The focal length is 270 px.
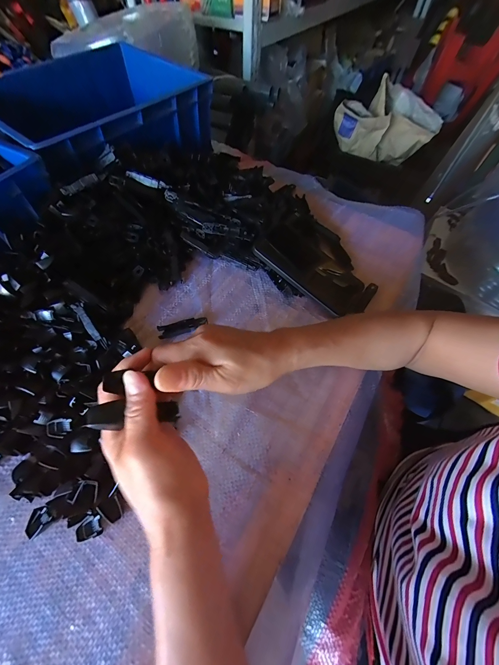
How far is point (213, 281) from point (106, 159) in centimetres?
22.8

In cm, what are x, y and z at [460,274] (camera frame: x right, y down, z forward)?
(59.0, -16.1, 74.4)

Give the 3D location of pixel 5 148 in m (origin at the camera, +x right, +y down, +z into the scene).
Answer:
(-0.311, -0.234, 0.339)

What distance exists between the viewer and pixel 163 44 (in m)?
0.605

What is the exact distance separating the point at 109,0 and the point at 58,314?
6.180ft

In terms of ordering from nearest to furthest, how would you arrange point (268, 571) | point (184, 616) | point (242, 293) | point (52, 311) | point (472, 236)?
point (184, 616) → point (268, 571) → point (52, 311) → point (242, 293) → point (472, 236)

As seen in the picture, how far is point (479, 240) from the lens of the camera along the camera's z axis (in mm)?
726

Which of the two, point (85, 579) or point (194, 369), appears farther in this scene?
point (85, 579)

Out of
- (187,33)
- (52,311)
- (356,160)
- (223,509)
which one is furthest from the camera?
(356,160)

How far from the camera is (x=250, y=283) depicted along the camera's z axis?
40.9cm

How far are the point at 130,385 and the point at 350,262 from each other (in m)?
0.375

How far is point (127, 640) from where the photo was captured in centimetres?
21.2

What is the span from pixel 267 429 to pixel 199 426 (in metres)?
0.078

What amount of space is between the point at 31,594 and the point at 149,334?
0.857 feet

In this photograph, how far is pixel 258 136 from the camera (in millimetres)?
925

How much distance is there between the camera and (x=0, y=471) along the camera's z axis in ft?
0.887

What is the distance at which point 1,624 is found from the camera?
219mm

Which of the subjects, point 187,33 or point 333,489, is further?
point 187,33

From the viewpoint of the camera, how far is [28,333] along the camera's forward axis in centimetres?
31.3

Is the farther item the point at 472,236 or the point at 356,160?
the point at 356,160

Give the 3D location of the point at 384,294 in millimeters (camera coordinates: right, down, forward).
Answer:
(202, -57, 400)

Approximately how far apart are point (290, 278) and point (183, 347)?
218 millimetres

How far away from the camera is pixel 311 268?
420 mm
